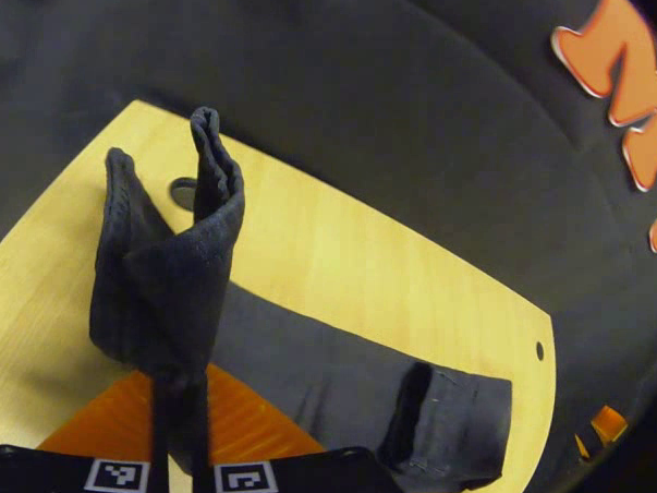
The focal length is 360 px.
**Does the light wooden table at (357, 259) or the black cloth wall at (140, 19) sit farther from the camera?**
The light wooden table.

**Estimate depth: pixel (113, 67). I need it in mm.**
313 mm.

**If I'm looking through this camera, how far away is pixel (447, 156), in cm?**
47.2 cm.

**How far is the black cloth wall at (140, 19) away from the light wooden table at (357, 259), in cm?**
46.9 cm.

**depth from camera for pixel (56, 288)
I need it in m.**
0.254 m.

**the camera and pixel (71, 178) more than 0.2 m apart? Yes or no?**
Yes.

